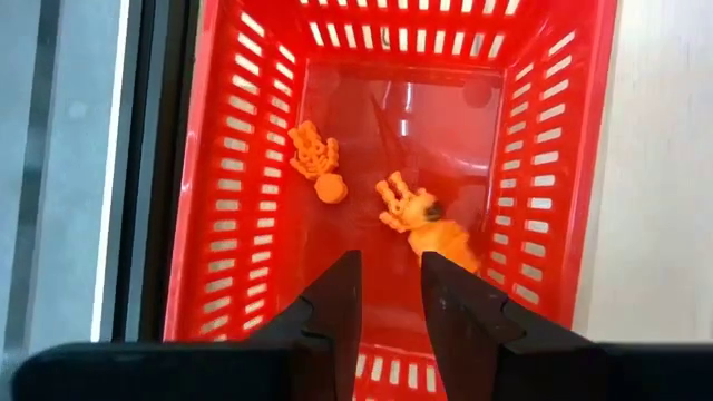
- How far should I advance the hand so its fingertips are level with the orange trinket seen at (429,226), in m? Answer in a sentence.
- The fingertips would come level with the orange trinket seen at (429,226) after a forward move of 0.032 meters.
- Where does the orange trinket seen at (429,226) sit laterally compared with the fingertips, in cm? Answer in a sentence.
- For the fingers to line up with the orange trinket seen at (429,226), the hand should shift 1.7 centimeters right.
